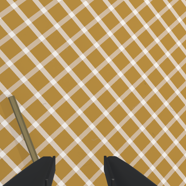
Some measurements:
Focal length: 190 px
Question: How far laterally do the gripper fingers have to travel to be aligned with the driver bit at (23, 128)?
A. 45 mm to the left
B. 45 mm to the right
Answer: A. 45 mm to the left

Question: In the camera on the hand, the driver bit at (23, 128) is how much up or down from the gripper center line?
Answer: 10 mm up

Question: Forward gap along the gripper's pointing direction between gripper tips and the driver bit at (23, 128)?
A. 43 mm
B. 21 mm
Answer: A. 43 mm

